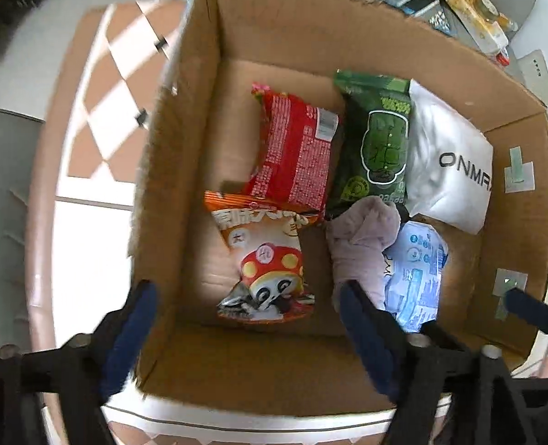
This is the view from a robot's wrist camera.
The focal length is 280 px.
### Locate the rolled lilac sock with one point.
(x=360, y=242)

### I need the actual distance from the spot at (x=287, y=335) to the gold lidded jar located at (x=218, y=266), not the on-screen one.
I can't see the gold lidded jar here.

### The cardboard box located at (x=290, y=361): more than 7 cm from the lens or not?
yes

### Between the spot at (x=349, y=37) and the blue packet, which is further from where the shot was taken?
the blue packet

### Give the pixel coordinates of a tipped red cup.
There isn't a tipped red cup in this view.

### What's the camera's distance to the spot at (x=225, y=97)?
21.4 cm

### How far is the spot at (x=60, y=118) from where the picture was taken?
19.8 cm

